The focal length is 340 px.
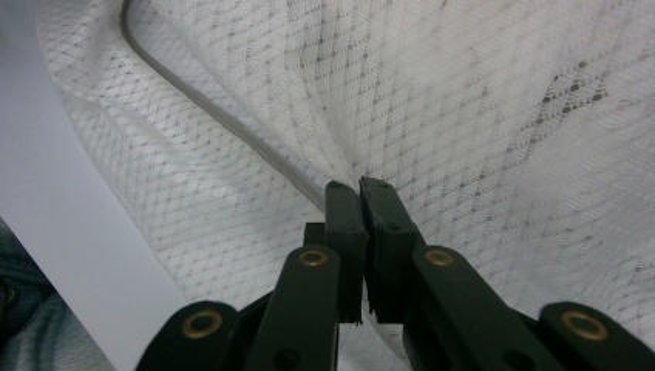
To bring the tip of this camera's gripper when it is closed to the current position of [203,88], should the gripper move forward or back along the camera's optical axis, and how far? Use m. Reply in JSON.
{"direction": "forward", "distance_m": 0.074}

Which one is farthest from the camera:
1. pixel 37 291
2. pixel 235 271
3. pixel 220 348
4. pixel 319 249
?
pixel 37 291

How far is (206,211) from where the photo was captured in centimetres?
16.7

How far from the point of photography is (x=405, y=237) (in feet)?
0.252

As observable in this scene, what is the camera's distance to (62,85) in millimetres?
185

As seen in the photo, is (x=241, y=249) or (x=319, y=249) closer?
(x=319, y=249)

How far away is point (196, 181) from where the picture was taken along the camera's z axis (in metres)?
0.168

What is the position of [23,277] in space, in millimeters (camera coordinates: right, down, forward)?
(-237, 72, 261)

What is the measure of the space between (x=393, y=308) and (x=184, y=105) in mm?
160

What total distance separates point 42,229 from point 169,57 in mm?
116

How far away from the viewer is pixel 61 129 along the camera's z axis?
19.1cm

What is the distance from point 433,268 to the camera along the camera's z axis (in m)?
0.068

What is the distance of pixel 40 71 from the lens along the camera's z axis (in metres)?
0.200

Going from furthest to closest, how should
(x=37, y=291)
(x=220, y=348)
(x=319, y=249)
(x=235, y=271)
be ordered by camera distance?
1. (x=37, y=291)
2. (x=235, y=271)
3. (x=319, y=249)
4. (x=220, y=348)

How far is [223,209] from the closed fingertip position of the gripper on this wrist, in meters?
0.082

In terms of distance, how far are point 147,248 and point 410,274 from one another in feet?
0.495

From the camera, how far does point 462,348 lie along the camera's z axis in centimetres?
5.0

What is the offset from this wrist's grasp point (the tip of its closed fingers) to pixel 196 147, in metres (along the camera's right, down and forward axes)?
(-0.077, -0.026, 0.064)

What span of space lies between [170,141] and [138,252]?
6.1 cm

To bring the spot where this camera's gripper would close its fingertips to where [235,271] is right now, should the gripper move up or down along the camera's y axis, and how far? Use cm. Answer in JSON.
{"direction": "down", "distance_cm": 3.5}

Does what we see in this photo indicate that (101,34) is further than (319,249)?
Yes

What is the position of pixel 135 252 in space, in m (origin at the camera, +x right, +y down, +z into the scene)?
(-0.100, 0.035, 0.174)

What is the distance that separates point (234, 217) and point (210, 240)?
16 millimetres

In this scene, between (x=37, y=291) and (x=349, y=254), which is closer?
(x=349, y=254)

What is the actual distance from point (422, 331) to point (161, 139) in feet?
0.538

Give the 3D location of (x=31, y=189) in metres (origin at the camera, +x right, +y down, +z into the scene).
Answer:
(-0.163, 0.002, 0.184)

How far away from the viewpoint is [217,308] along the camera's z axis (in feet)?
0.200
